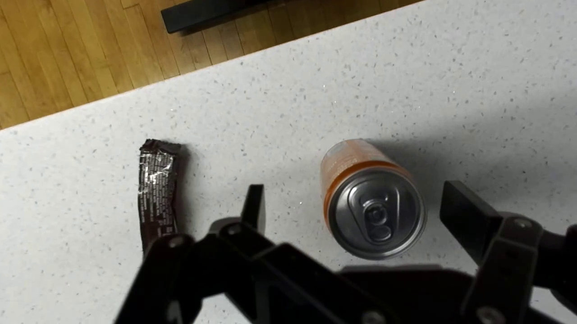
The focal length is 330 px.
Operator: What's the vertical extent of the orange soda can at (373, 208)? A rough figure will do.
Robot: It stands 11 cm high.
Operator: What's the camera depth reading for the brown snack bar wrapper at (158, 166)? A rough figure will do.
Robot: Roughly 26 cm.
